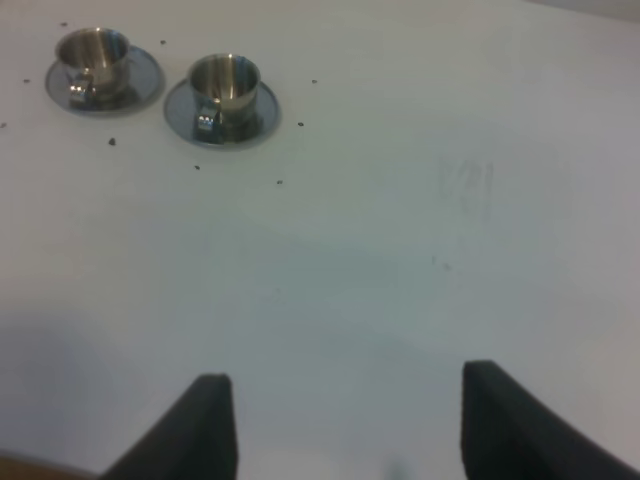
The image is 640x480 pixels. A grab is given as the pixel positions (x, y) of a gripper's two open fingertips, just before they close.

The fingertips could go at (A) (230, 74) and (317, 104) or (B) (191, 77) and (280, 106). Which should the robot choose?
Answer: B

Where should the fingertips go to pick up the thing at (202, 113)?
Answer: [[174, 105], [273, 94]]

